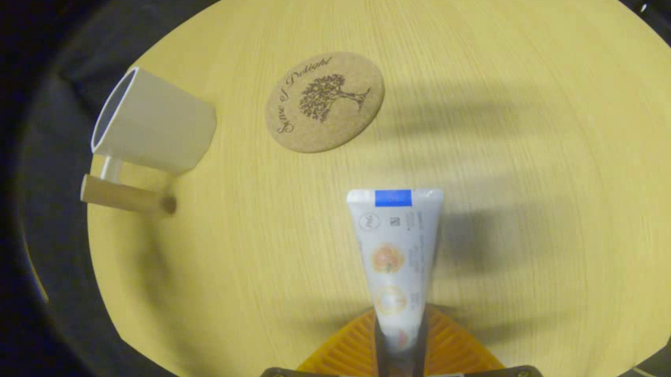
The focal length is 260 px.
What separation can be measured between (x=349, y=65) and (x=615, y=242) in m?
0.215

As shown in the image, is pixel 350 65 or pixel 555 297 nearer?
pixel 555 297

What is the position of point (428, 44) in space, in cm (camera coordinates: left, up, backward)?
(-5.7, 11.7, -15.0)

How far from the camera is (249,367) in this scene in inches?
5.59

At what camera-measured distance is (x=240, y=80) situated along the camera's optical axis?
197 mm

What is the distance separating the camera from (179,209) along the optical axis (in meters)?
0.187

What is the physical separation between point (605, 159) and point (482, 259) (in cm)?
11.3

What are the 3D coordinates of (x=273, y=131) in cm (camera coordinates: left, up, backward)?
(4.1, 4.3, -16.3)

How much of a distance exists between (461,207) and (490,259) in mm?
34

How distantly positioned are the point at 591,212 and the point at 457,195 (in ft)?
0.281

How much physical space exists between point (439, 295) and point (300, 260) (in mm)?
79

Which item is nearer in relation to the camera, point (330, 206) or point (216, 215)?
point (330, 206)

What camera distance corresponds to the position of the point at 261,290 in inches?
5.83

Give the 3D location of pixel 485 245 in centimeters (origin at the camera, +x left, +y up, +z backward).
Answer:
(-7.5, -3.1, -11.3)

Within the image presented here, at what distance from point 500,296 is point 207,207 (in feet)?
0.650

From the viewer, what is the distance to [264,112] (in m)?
0.173

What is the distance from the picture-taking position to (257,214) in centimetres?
15.8

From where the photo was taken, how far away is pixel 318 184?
0.148 metres

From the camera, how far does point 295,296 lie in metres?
0.140

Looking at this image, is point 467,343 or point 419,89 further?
point 419,89

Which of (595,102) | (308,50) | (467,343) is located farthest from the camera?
(308,50)

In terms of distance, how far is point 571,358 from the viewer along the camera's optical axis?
0.074m

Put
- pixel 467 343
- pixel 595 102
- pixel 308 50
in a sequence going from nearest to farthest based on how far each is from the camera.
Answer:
1. pixel 467 343
2. pixel 595 102
3. pixel 308 50
